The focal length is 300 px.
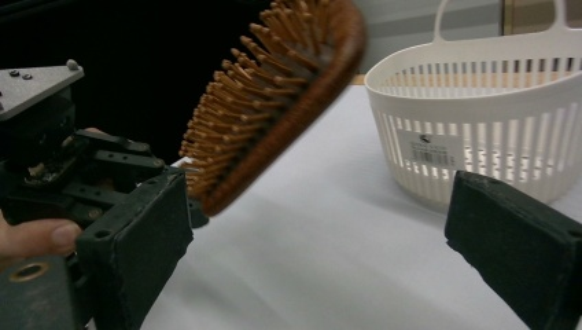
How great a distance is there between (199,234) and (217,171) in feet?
0.649

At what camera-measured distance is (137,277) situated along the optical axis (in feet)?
0.222

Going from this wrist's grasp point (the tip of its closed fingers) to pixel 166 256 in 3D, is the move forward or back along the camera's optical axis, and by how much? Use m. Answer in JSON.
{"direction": "back", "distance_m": 0.032}

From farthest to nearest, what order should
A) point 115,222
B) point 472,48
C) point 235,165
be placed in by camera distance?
point 472,48 > point 235,165 > point 115,222

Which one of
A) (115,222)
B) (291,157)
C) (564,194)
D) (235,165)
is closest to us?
(115,222)

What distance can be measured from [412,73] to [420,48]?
0.025 metres

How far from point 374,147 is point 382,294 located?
0.192 m

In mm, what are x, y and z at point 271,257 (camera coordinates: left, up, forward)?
(17, -82, 263)

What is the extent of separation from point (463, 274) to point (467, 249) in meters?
0.131

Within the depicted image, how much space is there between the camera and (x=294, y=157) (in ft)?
1.312

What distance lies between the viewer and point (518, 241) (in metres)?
0.071

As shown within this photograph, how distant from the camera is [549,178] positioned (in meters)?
0.199

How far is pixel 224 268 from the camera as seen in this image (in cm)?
27.1

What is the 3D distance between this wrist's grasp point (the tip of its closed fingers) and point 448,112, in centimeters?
12.6

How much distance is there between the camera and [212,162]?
15.8cm

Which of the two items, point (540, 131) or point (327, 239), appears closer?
point (540, 131)

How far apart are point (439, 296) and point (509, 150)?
0.338 feet

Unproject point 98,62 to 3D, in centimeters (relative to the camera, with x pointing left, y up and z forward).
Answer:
(71.5, 38.0, 110.1)

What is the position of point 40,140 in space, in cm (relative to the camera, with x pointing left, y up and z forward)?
(15.3, 1.5, 18.2)

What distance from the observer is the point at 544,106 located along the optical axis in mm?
168

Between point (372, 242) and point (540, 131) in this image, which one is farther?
point (372, 242)

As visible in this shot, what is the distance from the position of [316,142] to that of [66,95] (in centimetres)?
28.7

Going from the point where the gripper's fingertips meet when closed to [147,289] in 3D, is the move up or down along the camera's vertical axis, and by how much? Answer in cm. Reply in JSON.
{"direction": "down", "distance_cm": 2.3}

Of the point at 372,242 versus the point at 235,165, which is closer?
the point at 235,165

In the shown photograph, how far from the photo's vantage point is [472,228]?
0.084 m

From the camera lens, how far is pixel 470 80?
278 millimetres

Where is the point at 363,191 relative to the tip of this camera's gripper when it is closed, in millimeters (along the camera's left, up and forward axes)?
(-63, -20, 184)
